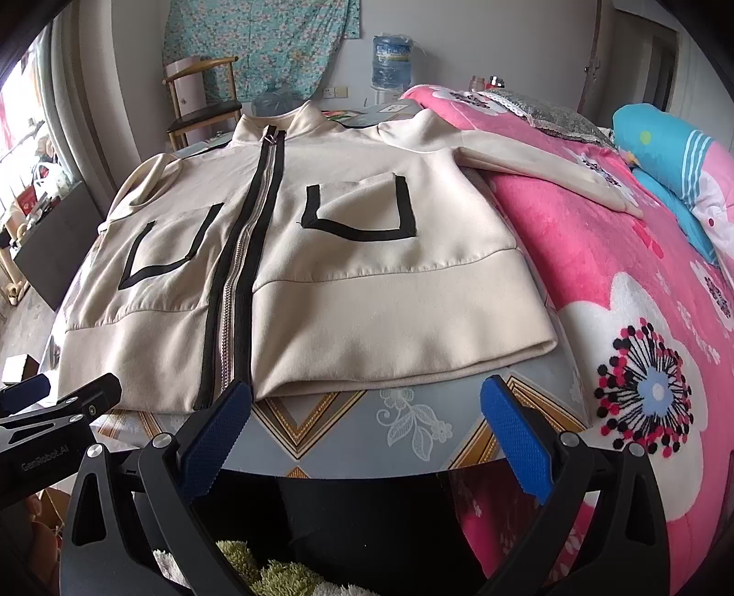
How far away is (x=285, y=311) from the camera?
0.207 metres

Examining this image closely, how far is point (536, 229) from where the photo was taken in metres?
0.287

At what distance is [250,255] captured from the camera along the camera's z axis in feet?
0.809

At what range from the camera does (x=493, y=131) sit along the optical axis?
18.05 inches

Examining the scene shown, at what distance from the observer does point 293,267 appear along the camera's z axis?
224 millimetres

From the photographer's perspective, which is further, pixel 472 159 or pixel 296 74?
pixel 296 74

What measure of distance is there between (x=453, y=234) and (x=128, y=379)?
31.9 centimetres

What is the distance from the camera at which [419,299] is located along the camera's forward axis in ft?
0.718

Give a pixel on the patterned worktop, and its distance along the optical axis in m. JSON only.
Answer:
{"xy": [413, 422], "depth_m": 0.173}

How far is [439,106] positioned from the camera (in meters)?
0.561

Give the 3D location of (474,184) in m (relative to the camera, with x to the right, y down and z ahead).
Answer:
(0.141, -0.155, 0.324)

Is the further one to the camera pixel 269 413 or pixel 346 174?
pixel 346 174

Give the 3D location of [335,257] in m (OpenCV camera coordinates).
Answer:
(-0.026, -0.042, 0.249)

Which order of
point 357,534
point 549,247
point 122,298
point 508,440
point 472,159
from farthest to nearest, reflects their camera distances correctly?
point 472,159 → point 549,247 → point 122,298 → point 357,534 → point 508,440

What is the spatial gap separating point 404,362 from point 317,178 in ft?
0.924

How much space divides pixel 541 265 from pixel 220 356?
12.53 inches

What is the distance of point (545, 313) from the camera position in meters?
0.175

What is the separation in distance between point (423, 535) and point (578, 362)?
0.206 meters
